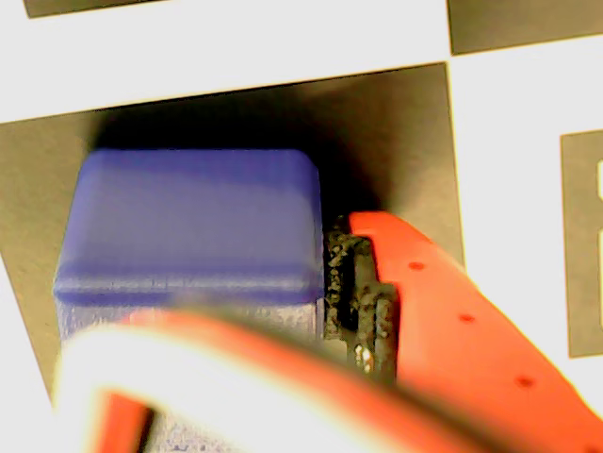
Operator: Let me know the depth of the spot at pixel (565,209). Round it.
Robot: I'd estimate 7 cm.
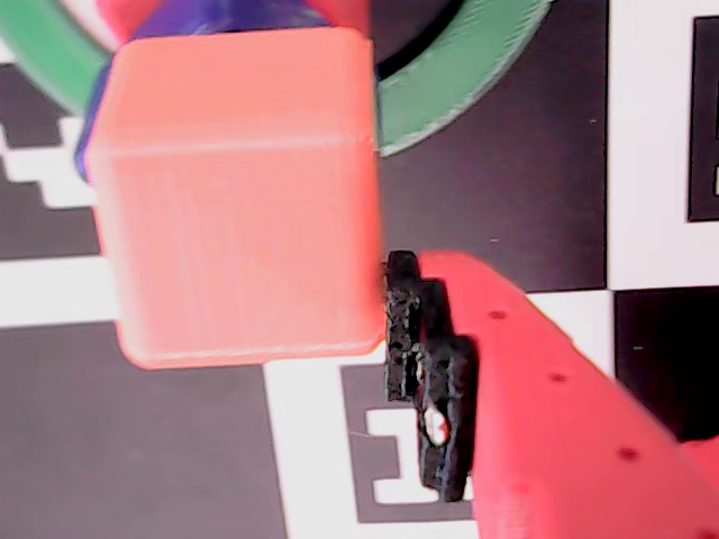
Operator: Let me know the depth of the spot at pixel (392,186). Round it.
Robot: I'd estimate 15 cm.
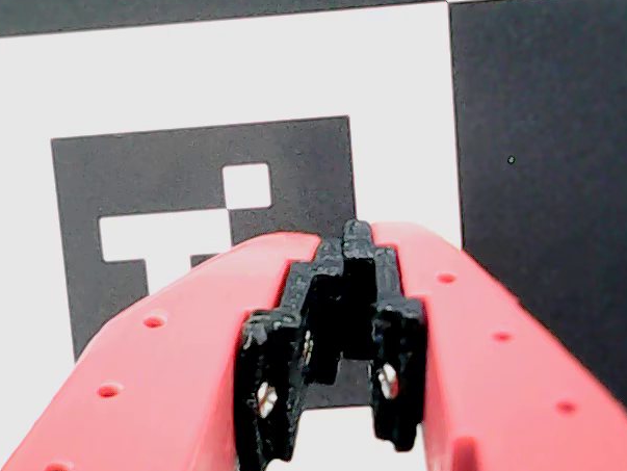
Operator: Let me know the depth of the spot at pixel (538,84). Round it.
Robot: I'd estimate 9 cm.
